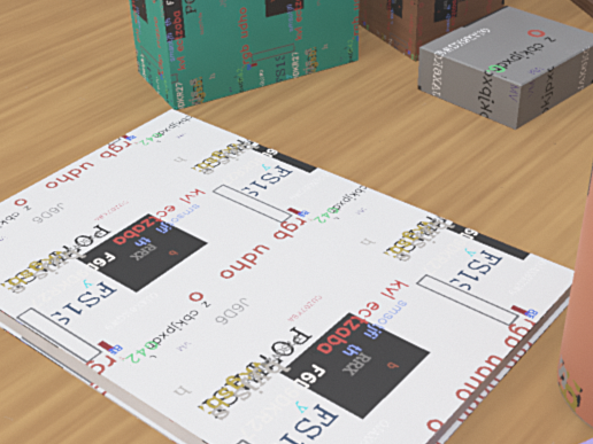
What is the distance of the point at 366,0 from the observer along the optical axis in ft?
2.117

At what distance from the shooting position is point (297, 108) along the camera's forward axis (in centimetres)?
57.0

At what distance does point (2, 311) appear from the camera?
40.8 cm

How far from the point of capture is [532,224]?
47.0 cm

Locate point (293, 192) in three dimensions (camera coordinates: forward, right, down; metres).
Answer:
(0.476, -0.001, -0.015)

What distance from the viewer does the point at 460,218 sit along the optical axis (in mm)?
475

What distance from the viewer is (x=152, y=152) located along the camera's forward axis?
51.1 cm

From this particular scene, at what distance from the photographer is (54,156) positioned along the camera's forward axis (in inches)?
20.98

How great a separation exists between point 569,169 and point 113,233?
9.27 inches

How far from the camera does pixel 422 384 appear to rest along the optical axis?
14.44 inches

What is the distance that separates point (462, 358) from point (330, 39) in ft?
0.916

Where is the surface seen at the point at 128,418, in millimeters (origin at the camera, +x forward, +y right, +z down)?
(373, -64, 75)

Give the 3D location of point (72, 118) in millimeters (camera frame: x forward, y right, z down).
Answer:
(567, -130, -60)

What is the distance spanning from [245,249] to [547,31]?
25.5 centimetres

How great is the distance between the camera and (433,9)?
60.1cm

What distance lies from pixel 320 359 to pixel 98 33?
36.7 centimetres
